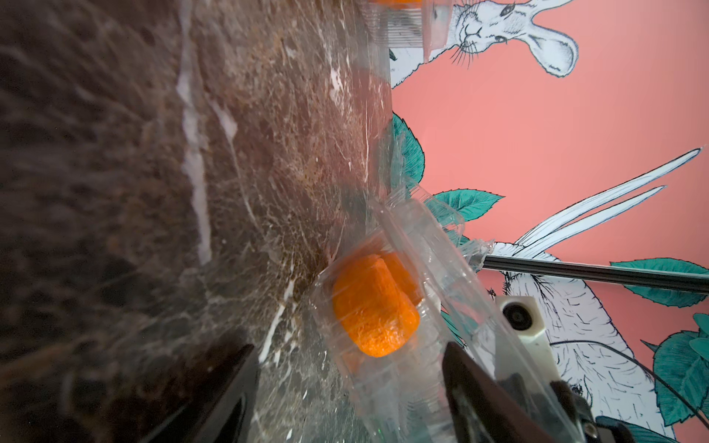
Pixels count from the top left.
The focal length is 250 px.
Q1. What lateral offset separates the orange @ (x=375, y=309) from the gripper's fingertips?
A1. 1.5 cm to the right

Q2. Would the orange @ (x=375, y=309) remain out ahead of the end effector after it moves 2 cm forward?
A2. yes

